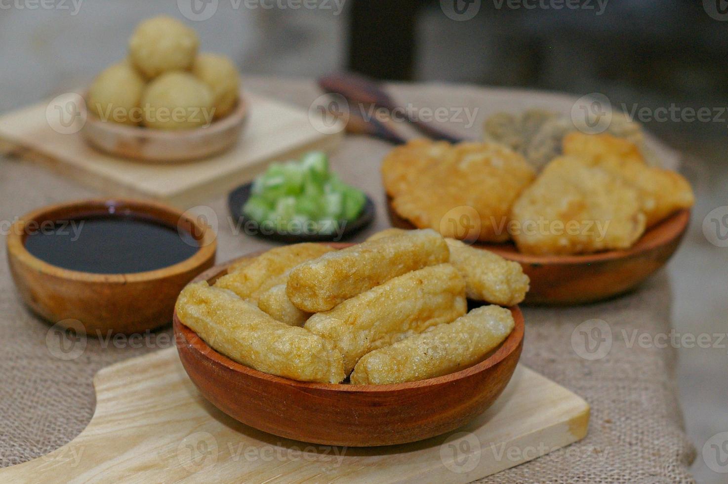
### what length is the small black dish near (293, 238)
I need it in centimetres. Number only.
9.5

